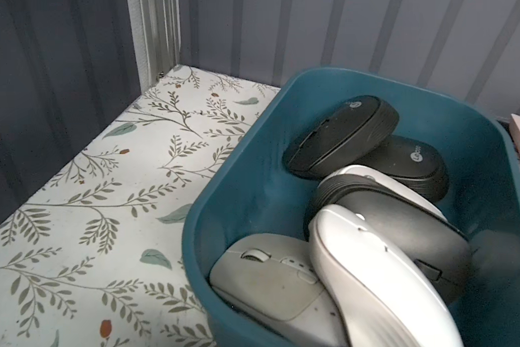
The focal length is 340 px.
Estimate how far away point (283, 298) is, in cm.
16.7
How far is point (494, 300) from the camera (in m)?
0.180
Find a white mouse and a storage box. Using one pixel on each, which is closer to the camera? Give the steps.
White mouse: pixel (385, 291), depth ≈ 14.3 cm
Storage box: pixel (506, 206), depth ≈ 20.4 cm
Compare the depths: 14.3 < 20.4
Answer: white mouse
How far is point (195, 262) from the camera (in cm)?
14.8
